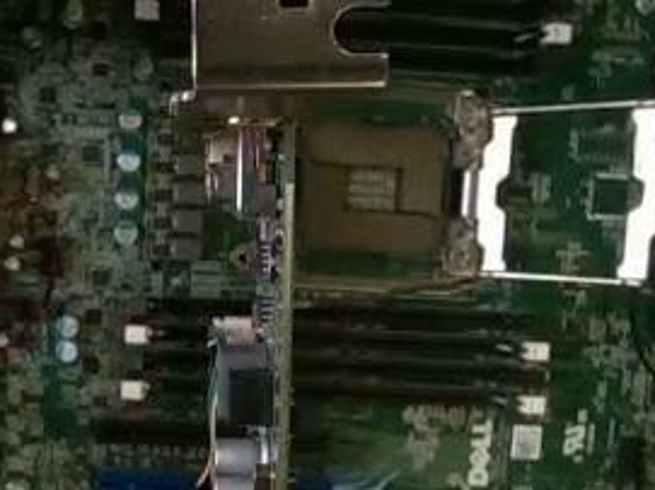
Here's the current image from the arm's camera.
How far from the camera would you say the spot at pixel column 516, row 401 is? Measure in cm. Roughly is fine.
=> approx. 37 centimetres
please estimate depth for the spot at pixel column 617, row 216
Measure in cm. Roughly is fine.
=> approx. 39 centimetres
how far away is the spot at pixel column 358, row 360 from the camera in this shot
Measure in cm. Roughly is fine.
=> approx. 37 centimetres
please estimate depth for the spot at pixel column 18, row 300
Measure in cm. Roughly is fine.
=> approx. 34 centimetres
